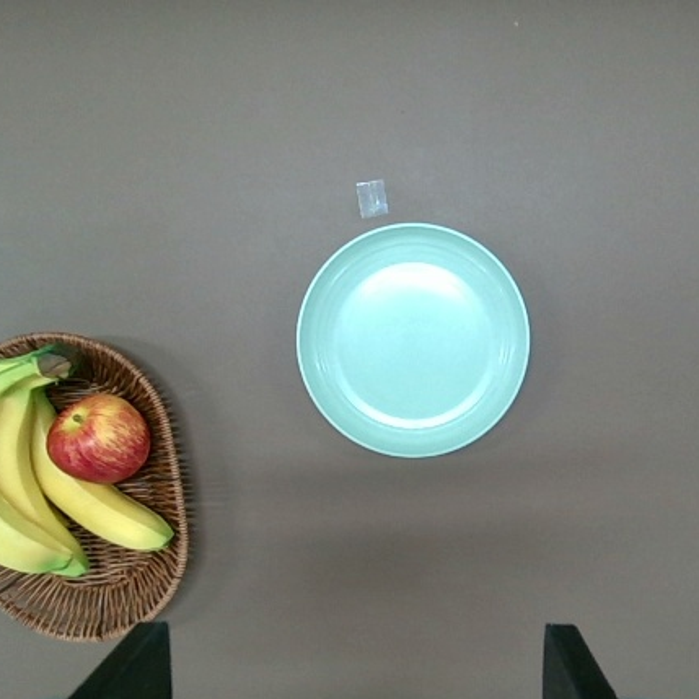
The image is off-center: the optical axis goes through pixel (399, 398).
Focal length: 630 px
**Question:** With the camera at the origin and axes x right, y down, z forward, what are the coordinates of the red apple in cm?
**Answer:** -24.6, 3.4, 51.5

